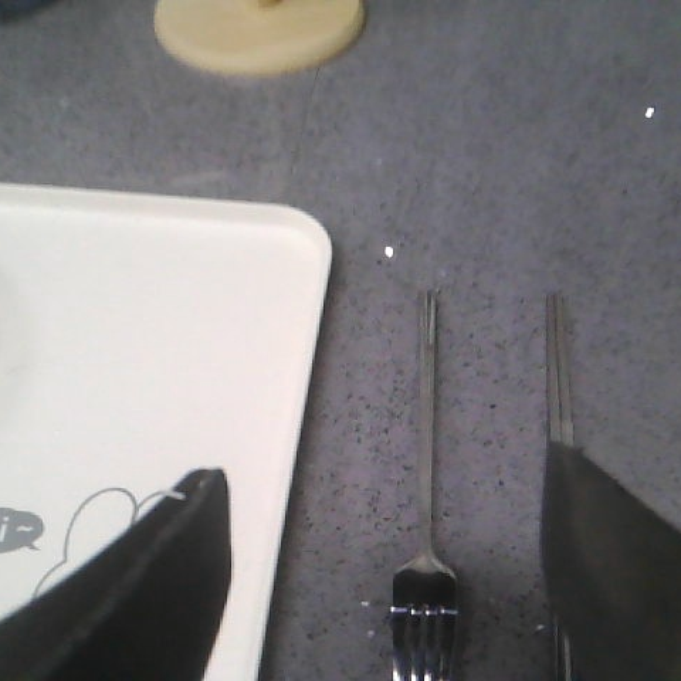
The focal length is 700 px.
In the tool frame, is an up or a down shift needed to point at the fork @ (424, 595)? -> down
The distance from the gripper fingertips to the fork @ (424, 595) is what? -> 0.163 m
